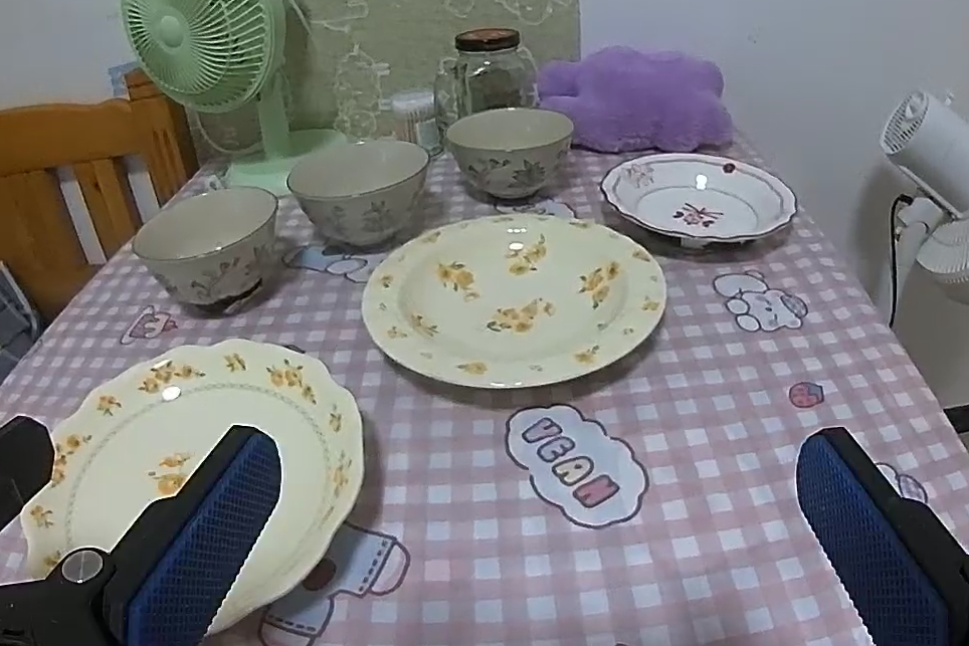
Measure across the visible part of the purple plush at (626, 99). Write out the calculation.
Real span ≈ 21.1 cm
Opposite edges: (540, 101), (720, 98)
Apparent span = √((720 − 540)² + (101 − 98)²) = 180 px
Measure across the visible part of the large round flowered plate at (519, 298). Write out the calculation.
Real span ≈ 20.0 cm
Opposite edges: (364, 314), (664, 287)
Apparent span = √((664 − 364)² + (314 − 287)²) = 301 px
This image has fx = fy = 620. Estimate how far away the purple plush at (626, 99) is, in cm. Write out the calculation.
Depth = focal length × real span ÷ apparent span = 620 × 21.1 ÷ 180 = 72.7 cm
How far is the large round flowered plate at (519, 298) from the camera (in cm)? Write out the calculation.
Depth = focal length × real span ÷ apparent span = 620 × 20.0 ÷ 301 = 41.2 cm
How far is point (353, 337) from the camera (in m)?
0.427
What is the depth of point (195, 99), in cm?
57.4
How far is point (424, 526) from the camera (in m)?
0.290
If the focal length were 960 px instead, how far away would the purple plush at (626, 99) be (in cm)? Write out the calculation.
Depth = focal length × real span ÷ apparent span = 960 × 21.1 ÷ 180 = 112.5 cm
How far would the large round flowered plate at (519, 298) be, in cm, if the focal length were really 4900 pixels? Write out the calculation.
Depth = focal length × real span ÷ apparent span = 4900 × 20.0 ÷ 301 = 325.6 cm
